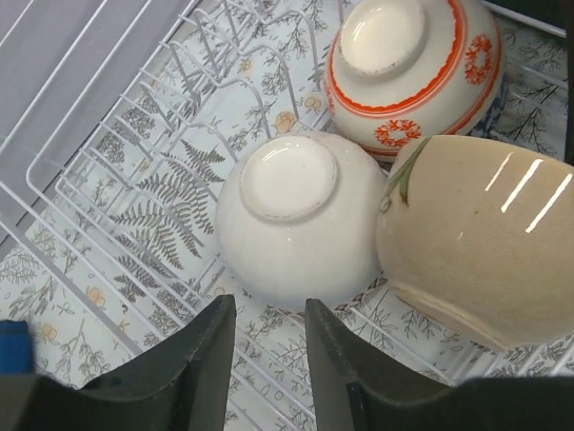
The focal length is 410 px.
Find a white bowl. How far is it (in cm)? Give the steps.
Pixel: (296, 213)
Opposite edges: (294, 311), (304, 135)
Apparent size = sqrt((304 - 294)**2 + (311 - 135)**2) = 176 px
True size ~ 10.1 cm
Distance from the camera = focal length * true size / apparent size = 410 * 10.1 / 176 = 23.5 cm
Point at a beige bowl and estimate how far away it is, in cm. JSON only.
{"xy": [490, 248], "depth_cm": 15.3}
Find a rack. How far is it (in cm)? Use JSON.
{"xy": [231, 79], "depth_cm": 36.4}
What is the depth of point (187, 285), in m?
0.34
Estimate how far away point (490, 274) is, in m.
0.15
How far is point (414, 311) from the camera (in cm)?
28.5
